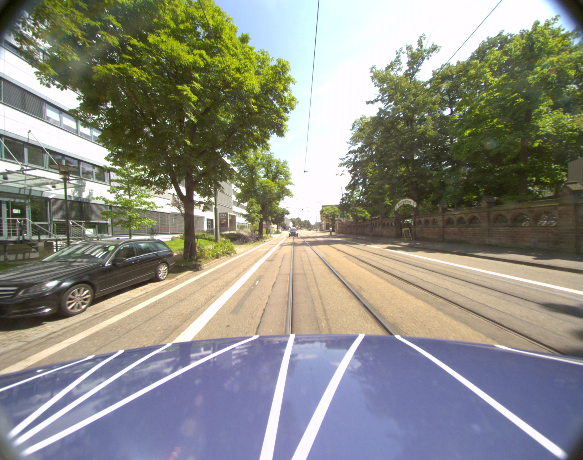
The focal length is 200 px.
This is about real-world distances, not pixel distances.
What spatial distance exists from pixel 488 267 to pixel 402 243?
33.2 ft

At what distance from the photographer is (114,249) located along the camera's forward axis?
5.54 metres

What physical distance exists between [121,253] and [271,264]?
5.50m

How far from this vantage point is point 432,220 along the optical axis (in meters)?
16.2

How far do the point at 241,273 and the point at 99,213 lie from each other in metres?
17.0

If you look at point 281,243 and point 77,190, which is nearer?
point 77,190

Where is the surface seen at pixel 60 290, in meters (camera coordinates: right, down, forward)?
(-4.38, 1.10, 3.87)

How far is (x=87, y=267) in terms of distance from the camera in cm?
472

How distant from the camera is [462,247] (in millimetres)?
12573

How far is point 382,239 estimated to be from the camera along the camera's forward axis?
72.7 ft

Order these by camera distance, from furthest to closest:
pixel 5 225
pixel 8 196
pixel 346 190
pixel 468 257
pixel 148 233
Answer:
1. pixel 346 190
2. pixel 148 233
3. pixel 8 196
4. pixel 5 225
5. pixel 468 257

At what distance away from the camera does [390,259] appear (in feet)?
31.9

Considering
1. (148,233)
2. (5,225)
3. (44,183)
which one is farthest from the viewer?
(148,233)

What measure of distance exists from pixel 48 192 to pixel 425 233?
2676 cm

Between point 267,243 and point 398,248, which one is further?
point 267,243

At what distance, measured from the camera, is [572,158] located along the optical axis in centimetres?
1967

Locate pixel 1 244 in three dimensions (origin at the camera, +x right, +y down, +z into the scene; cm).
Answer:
(-1328, 53, 932)

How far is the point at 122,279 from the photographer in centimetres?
531

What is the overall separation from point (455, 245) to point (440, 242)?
163 cm

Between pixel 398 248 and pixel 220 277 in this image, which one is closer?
pixel 220 277

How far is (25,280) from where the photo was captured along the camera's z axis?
3952 millimetres

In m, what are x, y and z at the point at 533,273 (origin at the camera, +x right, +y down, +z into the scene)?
(7.66, 1.31, 6.52)

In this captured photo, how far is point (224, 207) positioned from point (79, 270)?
4565 centimetres
